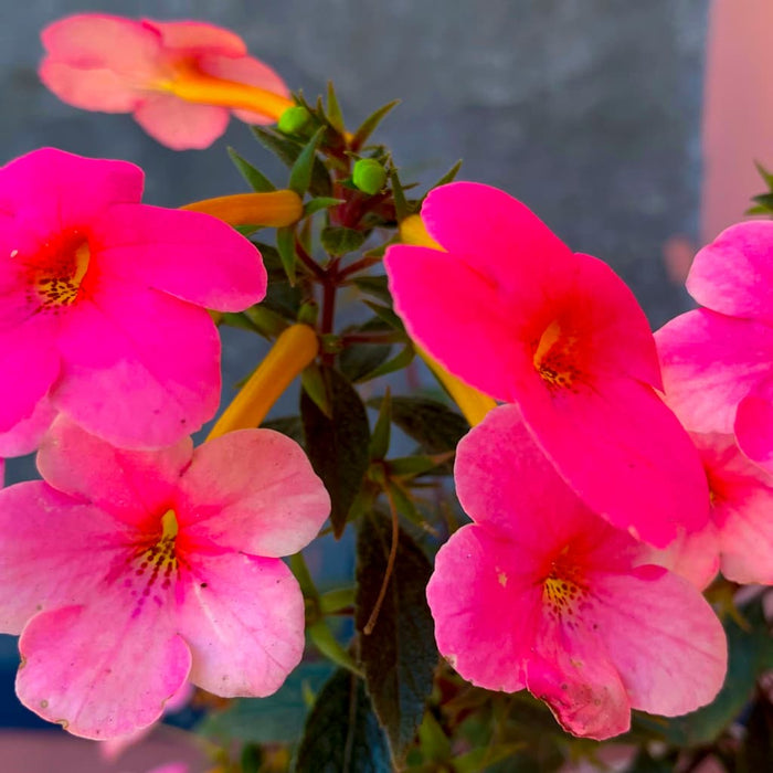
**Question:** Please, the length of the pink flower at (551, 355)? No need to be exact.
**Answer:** Maybe 52 millimetres.

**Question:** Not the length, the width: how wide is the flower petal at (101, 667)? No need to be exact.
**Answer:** It measures about 21 millimetres.

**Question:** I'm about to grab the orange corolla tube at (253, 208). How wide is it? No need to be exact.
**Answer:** 4 millimetres or so.

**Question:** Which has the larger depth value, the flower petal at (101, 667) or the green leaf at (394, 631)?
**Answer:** the green leaf

